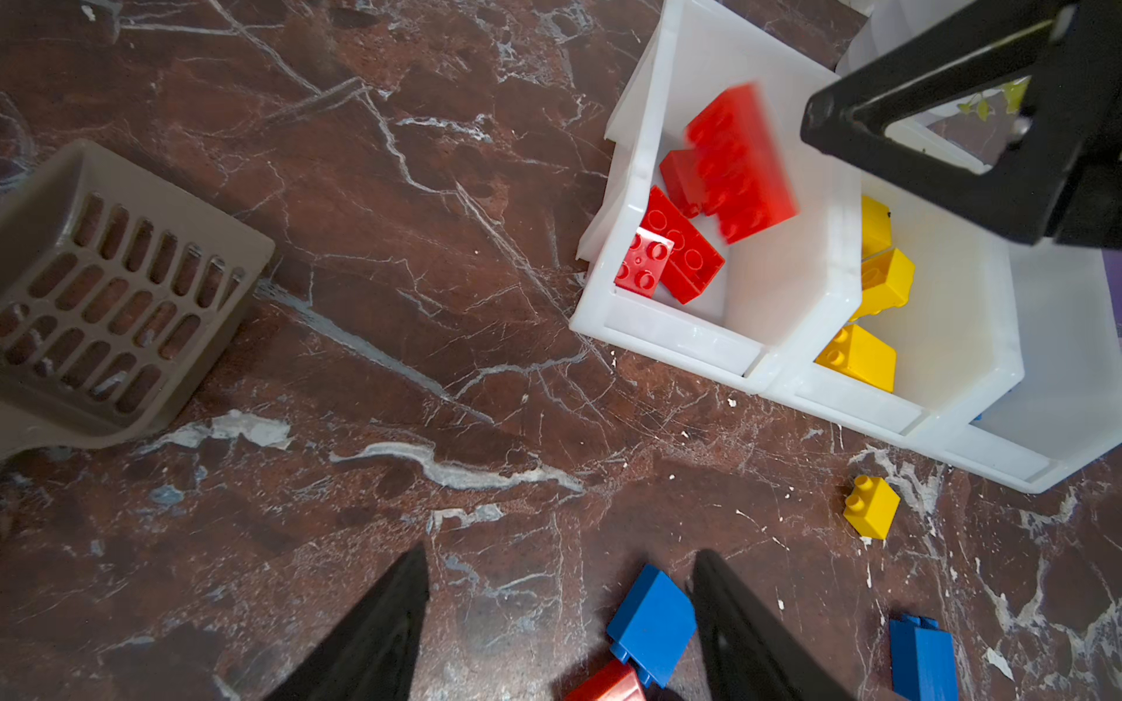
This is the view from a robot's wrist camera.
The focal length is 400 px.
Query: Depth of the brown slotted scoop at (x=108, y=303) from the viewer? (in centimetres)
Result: 17.3 cm
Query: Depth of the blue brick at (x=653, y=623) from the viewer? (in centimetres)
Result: 19.7 cm
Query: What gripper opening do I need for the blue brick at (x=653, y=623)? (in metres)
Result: 0.037 m
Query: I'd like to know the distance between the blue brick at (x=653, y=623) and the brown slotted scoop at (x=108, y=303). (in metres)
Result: 0.287 m
